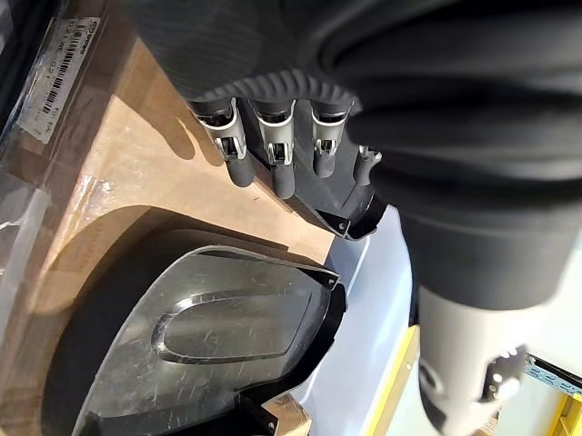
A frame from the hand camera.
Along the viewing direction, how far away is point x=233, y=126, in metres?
0.136
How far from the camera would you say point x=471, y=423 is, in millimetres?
71
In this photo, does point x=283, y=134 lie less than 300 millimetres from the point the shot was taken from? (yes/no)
Yes.
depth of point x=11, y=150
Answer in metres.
0.173
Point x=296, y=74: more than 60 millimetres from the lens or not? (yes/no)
Yes.
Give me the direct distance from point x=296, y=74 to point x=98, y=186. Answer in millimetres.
125
